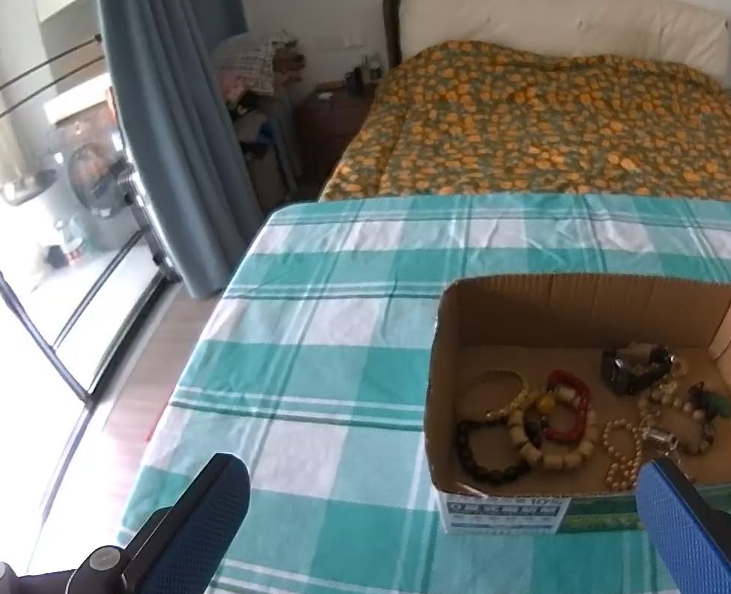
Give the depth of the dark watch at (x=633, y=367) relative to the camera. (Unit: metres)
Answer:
Approx. 0.361 metres.
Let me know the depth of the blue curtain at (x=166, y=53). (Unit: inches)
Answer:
Approx. 56.7 inches.
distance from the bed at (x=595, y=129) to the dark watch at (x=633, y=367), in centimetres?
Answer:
Approx. 147.4 centimetres.
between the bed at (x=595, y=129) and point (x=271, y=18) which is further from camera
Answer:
Point (x=271, y=18).
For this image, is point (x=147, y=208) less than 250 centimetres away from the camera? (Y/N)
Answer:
Y.
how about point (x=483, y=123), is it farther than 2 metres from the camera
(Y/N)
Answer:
N.
